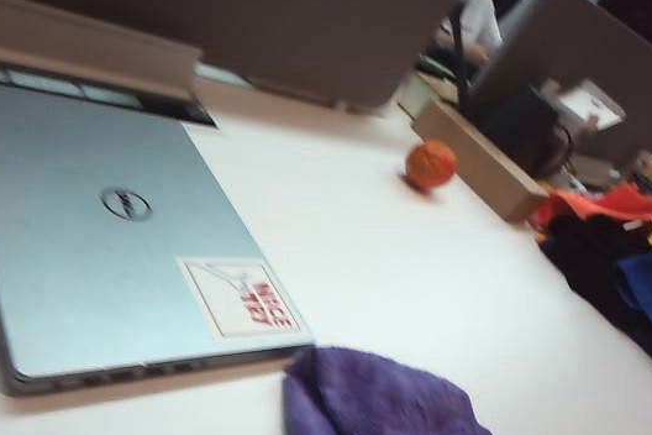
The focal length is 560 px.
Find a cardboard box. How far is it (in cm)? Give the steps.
Position in the image: (497, 179)
Edge pixels: (461, 177), (493, 145)
Apparent span = √((493 − 461)² + (177 − 145)²) = 45 px
Real span ≈ 8.3 cm
Depth = focal length × real span / apparent span = 560 × 8.3 / 45 = 103.3 cm
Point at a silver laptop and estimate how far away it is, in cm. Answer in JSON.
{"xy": [126, 272], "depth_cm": 41.3}
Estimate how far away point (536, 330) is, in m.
0.715
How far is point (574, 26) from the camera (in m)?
1.101
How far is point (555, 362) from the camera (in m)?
0.674
